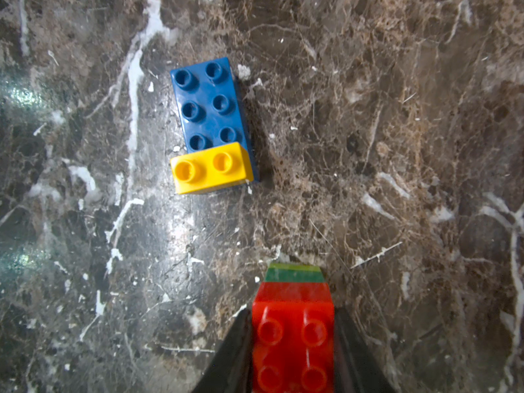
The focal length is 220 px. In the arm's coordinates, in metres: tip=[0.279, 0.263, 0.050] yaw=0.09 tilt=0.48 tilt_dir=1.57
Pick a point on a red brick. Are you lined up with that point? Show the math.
Red brick: at (293, 340)
Spot straight below the gripper: (295, 321)
Offset right in the image ≈ -0.002 m
Offset up in the image ≈ 0.000 m
Image right, in the arm's axes = (cos(yaw), sin(yaw)) = (cos(0.09), sin(0.09)) = (0.996, 0.090)
Image up, in the arm's axes = (-sin(yaw), cos(yaw)) = (-0.090, 0.996)
Move = offset right × image right + offset up × image up = -0.002 × (0.996, 0.090) + 0.000 × (-0.090, 0.996) = (-0.002, 0.000) m
Target = tip + move = (0.279, 0.263) + (-0.002, 0.000) = (0.277, 0.263) m
Length of the move = √((-0.002)² + 0.000²) = 0.002 m
Lined up (within 0.02 m)? 0.002 < 0.02, so yes
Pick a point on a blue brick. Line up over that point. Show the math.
Blue brick: at (207, 102)
Spot straight below the gripper: (295, 321)
Offset right in the image ≈ -0.047 m
Offset up in the image ≈ 0.097 m
Image right, in the arm's axes = (cos(yaw), sin(yaw)) = (cos(0.09), sin(0.09)) = (0.996, 0.090)
Image up, in the arm's axes = (-sin(yaw), cos(yaw)) = (-0.090, 0.996)
Move = offset right × image right + offset up × image up = -0.047 × (0.996, 0.090) + 0.097 × (-0.090, 0.996) = (-0.056, 0.092) m
Target = tip + move = (0.279, 0.263) + (-0.056, 0.092) = (0.223, 0.355) m
Length of the move = √((-0.056)² + 0.092²) = 0.108 m
Lined up to begin with (within 0.02 m)? 0.108 ≥ 0.02, so no
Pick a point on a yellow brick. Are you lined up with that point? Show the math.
Yellow brick: at (211, 168)
Spot straight below the gripper: (295, 321)
Offset right in the image ≈ -0.038 m
Offset up in the image ≈ 0.062 m
Image right, in the arm's axes = (cos(yaw), sin(yaw)) = (cos(0.09), sin(0.09)) = (0.996, 0.090)
Image up, in the arm's axes = (-sin(yaw), cos(yaw)) = (-0.090, 0.996)
Move = offset right × image right + offset up × image up = -0.038 × (0.996, 0.090) + 0.062 × (-0.090, 0.996) = (-0.043, 0.058) m
Target = tip + move = (0.279, 0.263) + (-0.043, 0.058) = (0.236, 0.321) m
Length of the move = √((-0.043)² + 0.058²) = 0.072 m
Lined up (within 0.02 m)? 0.072 ≥ 0.02, so no
